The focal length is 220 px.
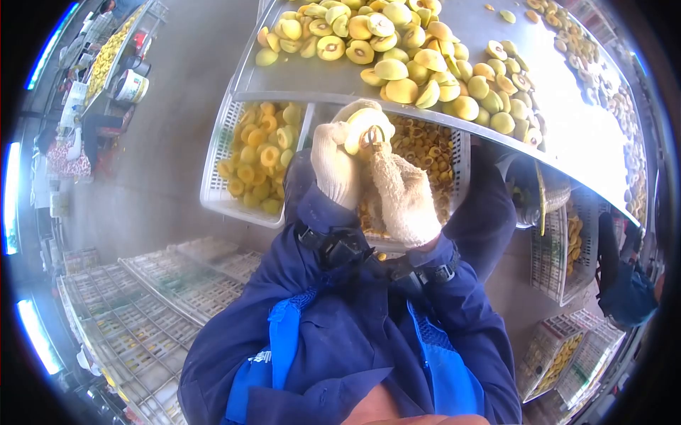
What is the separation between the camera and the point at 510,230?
1.284 feet

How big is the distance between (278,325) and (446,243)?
0.23 metres

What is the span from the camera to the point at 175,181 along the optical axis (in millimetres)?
1078

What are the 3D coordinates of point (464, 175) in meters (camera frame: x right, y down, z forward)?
(0.361, -0.097, 0.553)

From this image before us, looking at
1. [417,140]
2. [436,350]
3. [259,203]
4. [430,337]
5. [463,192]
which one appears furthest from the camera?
[259,203]

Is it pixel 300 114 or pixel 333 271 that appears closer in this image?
pixel 333 271

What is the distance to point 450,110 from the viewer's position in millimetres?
407

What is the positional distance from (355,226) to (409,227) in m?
0.09

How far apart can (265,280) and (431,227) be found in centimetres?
26.1

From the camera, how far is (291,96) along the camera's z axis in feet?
1.44

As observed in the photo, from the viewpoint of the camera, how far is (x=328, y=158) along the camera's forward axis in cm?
24.7

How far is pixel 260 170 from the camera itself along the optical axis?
729 millimetres

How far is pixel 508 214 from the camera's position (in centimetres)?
39.0

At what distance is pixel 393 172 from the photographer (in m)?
0.25

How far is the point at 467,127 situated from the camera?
38.4 cm

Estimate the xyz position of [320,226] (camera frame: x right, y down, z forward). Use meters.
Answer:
(-0.027, 0.023, 0.296)

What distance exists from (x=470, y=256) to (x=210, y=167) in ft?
2.75

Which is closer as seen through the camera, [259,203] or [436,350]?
[436,350]

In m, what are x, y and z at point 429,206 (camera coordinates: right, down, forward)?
(0.117, -0.004, 0.268)

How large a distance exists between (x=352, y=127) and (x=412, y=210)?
12.2 centimetres

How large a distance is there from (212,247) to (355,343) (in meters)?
0.85

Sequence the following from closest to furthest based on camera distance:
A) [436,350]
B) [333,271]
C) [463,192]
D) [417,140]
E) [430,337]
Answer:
[436,350], [430,337], [333,271], [463,192], [417,140]

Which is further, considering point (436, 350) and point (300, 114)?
point (300, 114)
